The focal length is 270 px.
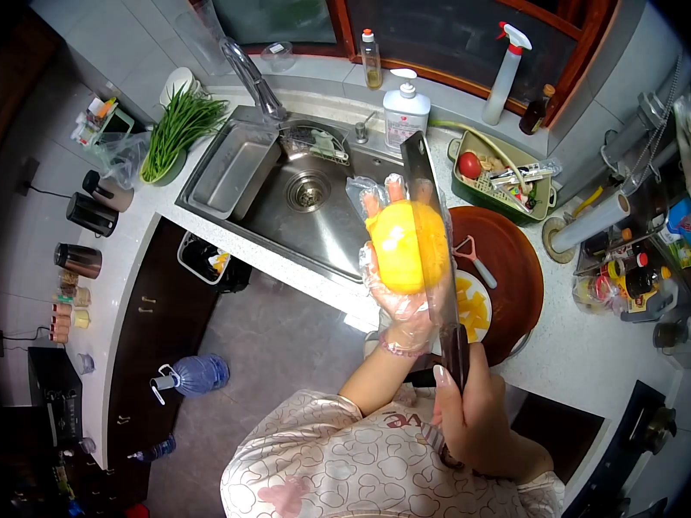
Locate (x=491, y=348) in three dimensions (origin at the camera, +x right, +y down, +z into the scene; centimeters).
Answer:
(34.9, 21.0, 53.8)

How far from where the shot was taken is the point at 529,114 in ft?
1.638

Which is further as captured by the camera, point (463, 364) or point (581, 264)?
point (581, 264)

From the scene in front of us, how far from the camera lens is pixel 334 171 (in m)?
0.970

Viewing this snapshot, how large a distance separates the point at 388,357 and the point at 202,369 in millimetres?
1330

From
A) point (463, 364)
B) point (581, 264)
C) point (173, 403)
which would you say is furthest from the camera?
point (173, 403)

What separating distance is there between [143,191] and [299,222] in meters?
0.710

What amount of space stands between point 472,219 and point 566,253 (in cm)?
33.9

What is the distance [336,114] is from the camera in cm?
79.9

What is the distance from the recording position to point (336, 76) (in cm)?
68.7

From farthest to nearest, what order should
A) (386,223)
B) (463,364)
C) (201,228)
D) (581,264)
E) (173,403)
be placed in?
(173,403) > (201,228) > (581,264) > (386,223) > (463,364)

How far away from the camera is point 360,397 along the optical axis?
1.160 ft

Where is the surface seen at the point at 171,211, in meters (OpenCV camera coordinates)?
(-0.639, -0.181, 0.813)

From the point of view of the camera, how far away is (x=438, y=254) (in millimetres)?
248

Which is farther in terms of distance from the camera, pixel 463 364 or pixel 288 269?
pixel 288 269

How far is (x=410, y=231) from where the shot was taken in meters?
0.250

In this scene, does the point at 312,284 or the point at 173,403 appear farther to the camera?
the point at 173,403

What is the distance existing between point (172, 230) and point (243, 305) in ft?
2.282

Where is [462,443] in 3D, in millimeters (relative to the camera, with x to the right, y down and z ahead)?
(99, 152, 166)

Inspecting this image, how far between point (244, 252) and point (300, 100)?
56.2 centimetres

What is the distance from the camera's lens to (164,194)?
0.833m

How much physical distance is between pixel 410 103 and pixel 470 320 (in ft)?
1.734

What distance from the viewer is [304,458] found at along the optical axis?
195mm
